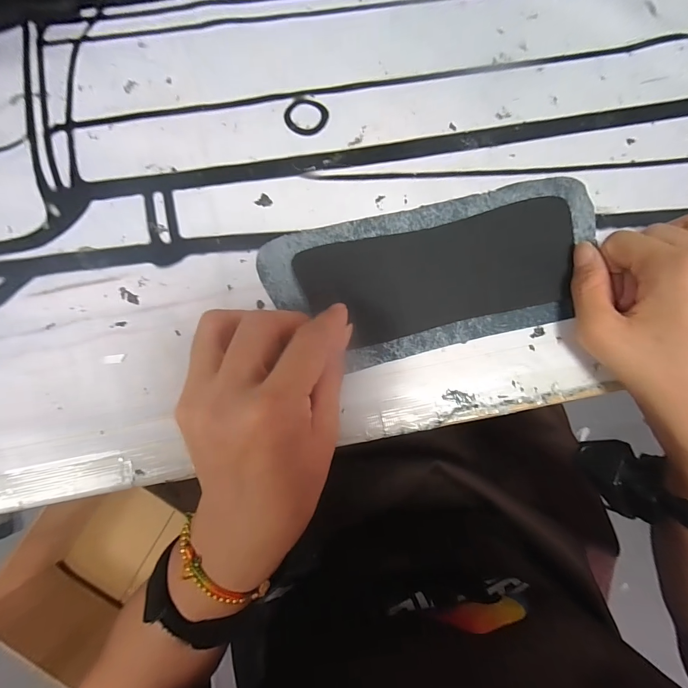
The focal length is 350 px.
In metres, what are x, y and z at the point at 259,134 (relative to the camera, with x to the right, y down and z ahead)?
(-0.059, -0.146, 0.241)

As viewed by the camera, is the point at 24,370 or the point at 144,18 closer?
the point at 24,370

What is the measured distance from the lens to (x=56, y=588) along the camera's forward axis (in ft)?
2.756

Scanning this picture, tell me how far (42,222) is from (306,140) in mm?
183

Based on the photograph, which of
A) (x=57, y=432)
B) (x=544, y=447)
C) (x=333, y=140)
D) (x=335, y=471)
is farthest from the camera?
(x=544, y=447)

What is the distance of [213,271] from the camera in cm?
22.5

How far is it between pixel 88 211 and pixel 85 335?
8.4 centimetres

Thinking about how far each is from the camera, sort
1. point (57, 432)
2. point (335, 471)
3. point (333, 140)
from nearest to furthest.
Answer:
point (57, 432) → point (333, 140) → point (335, 471)

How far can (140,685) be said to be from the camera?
0.222m

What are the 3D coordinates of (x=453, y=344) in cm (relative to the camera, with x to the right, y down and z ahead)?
(7.1, 0.0, 22.4)

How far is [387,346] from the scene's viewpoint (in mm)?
221

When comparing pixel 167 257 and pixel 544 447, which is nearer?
pixel 167 257

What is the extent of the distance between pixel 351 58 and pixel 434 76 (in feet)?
0.206

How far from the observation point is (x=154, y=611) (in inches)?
8.13

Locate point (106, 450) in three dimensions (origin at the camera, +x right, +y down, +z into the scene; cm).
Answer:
(-14.4, 6.5, 20.9)

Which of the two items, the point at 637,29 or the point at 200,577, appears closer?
the point at 200,577

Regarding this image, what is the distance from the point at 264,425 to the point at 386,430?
9.2cm

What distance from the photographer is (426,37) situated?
0.259 meters

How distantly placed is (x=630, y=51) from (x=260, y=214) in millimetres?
305

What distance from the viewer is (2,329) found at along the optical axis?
218 millimetres

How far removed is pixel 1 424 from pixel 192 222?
16.9cm

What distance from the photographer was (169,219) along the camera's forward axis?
0.230 m

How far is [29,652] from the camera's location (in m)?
0.771
